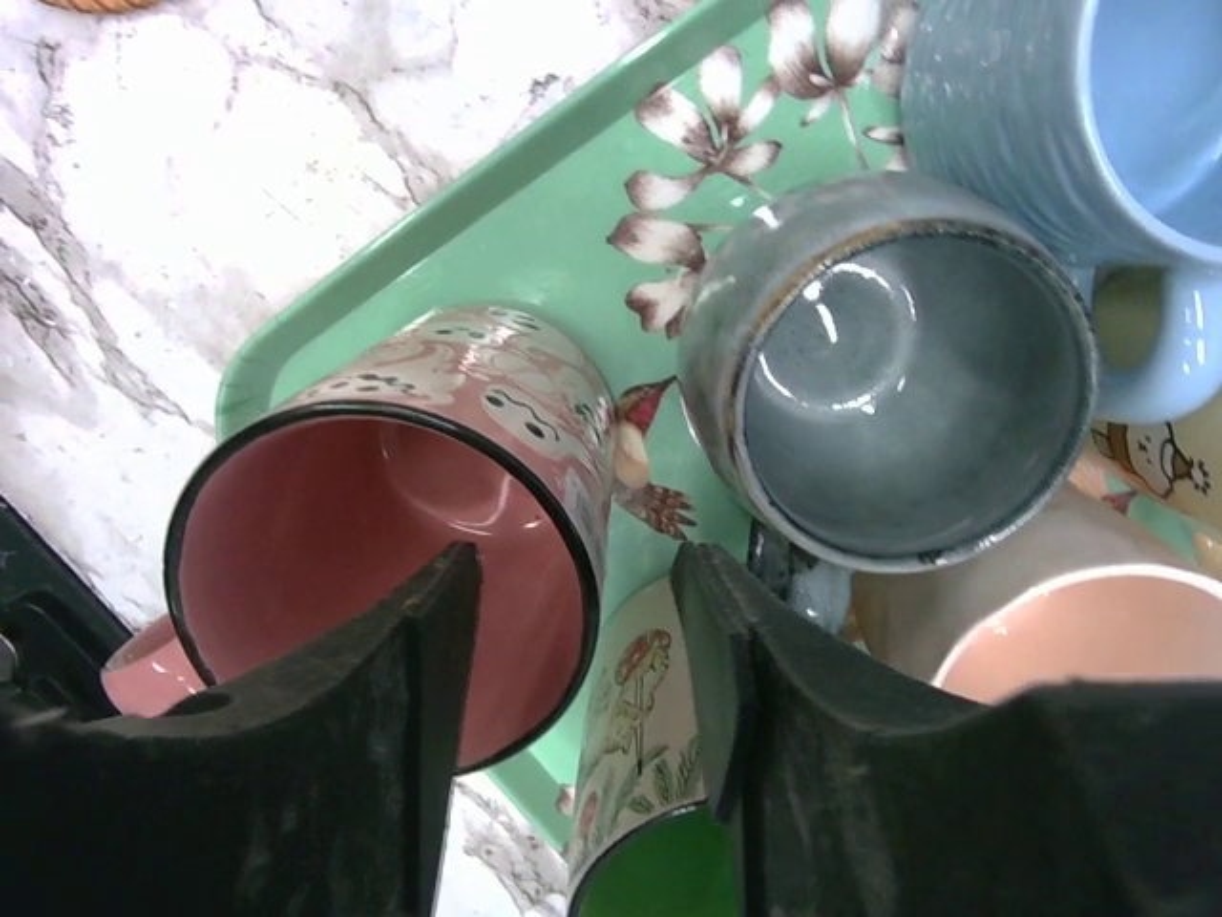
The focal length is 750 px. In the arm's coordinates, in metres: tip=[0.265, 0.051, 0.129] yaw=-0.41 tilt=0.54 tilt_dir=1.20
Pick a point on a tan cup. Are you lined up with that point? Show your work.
Tan cup: pixel (1045, 629)
Where the gripper would land: (580, 554)
Offset right in the image ≈ 0.155 m
Offset up in the image ≈ -0.073 m
Image right, in the arm's axes = (cos(yaw), sin(yaw)) = (cos(-0.41), sin(-0.41)) = (0.917, -0.399)
Image up, in the arm's axes = (-sin(yaw), cos(yaw)) = (0.399, 0.917)
Move = offset right · image right + offset up · image up = 0.155 · (0.917, -0.399) + (-0.073) · (0.399, 0.917) = (0.113, -0.129) m
Target = tip + move = (0.265, 0.051) + (0.113, -0.129) = (0.378, -0.078) m
Distance to move = √(0.113² + (-0.129)²) = 0.171 m
Lined up (within 0.02 m)? 0.171 ≥ 0.02, so no
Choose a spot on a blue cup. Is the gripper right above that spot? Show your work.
Blue cup: pixel (1066, 109)
Where the gripper would land: (580, 554)
Offset right in the image ≈ 0.095 m
Offset up in the image ≈ 0.083 m
Image right, in the arm's axes = (cos(yaw), sin(yaw)) = (cos(-0.41), sin(-0.41)) = (0.917, -0.399)
Image up, in the arm's axes = (-sin(yaw), cos(yaw)) = (0.399, 0.917)
Move = offset right · image right + offset up · image up = 0.095 · (0.917, -0.399) + 0.083 · (0.399, 0.917) = (0.120, 0.038) m
Target = tip + move = (0.265, 0.051) + (0.120, 0.038) = (0.385, 0.089) m
Distance to move = √(0.120² + 0.038²) = 0.126 m
Lined up (within 0.02 m)? 0.126 ≥ 0.02, so no
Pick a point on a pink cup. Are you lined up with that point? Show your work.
Pink cup: pixel (464, 430)
Where the gripper would land: (580, 554)
Offset right in the image ≈ -0.020 m
Offset up in the image ≈ 0.027 m
Image right, in the arm's axes = (cos(yaw), sin(yaw)) = (cos(-0.41), sin(-0.41)) = (0.917, -0.399)
Image up, in the arm's axes = (-sin(yaw), cos(yaw)) = (0.399, 0.917)
Move = offset right · image right + offset up · image up = -0.020 · (0.917, -0.399) + 0.027 · (0.399, 0.917) = (-0.008, 0.033) m
Target = tip + move = (0.265, 0.051) + (-0.008, 0.033) = (0.257, 0.084) m
Distance to move = √((-0.008)² + 0.033²) = 0.034 m
Lined up (within 0.02 m)? 0.034 ≥ 0.02, so no
